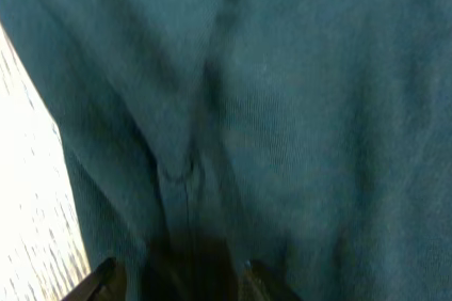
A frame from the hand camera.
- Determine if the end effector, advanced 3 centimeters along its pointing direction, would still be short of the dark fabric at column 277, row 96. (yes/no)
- Yes
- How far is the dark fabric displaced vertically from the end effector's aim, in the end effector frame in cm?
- Up: 3.8 centimeters
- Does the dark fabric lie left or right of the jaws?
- Right
